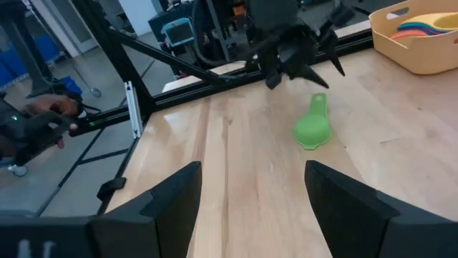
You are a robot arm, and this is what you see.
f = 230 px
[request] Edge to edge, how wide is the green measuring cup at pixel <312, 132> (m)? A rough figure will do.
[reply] 0.05 m.
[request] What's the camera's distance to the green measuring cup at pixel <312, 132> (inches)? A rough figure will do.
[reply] 14 in.
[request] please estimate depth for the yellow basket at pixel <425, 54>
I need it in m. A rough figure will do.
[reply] 0.39 m.
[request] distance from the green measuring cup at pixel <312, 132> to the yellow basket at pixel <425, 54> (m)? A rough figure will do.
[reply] 0.24 m.
